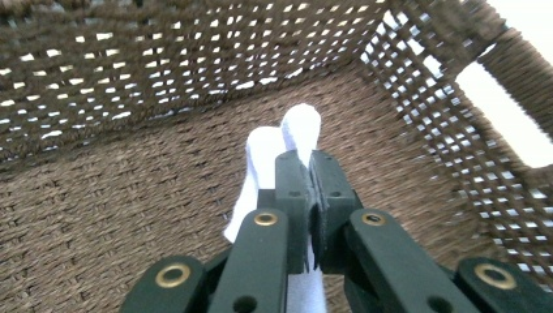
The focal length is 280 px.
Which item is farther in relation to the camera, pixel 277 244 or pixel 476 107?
pixel 476 107

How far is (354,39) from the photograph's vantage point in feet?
0.847

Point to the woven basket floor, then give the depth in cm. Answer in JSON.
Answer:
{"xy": [119, 215], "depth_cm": 20.0}

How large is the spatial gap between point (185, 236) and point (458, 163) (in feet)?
0.734

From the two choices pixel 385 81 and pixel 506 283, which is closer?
pixel 506 283

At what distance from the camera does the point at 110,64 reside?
172 mm

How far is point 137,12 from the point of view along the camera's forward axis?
0.149 metres

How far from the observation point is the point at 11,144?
19.3 centimetres

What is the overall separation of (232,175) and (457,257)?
0.189 metres

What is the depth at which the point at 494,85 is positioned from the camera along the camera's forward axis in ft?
0.600

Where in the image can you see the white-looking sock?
[265, 157]

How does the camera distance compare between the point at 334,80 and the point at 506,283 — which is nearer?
the point at 506,283

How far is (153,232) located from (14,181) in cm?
10.2

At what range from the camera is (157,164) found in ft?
0.717

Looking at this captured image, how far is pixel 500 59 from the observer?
17.3 cm

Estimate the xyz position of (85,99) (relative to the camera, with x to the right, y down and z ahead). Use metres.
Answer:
(-0.129, -0.038, 0.189)

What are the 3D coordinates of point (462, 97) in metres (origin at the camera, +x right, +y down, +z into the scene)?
(0.136, -0.044, 0.207)

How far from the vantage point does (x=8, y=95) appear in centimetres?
16.2

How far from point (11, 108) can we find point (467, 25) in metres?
0.291
